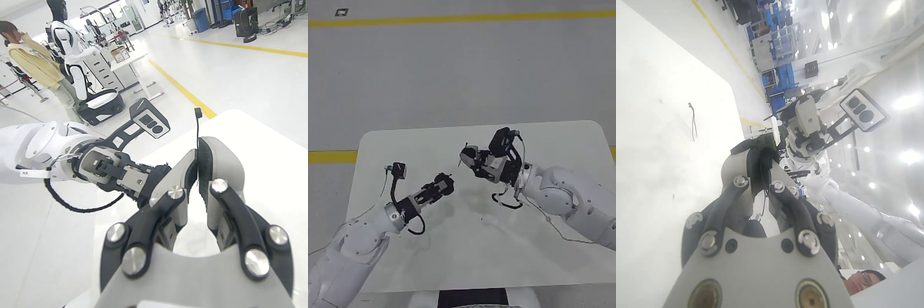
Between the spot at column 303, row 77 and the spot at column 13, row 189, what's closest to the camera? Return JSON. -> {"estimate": "spot at column 303, row 77"}
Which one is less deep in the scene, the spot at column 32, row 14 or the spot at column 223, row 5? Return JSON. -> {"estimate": "spot at column 223, row 5"}
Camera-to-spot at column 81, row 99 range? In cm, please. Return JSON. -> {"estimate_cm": 288}
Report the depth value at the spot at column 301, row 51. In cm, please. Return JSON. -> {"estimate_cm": 162}
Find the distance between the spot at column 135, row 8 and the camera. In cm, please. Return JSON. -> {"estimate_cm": 534}
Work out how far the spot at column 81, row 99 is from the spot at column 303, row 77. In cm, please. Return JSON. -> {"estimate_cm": 307}
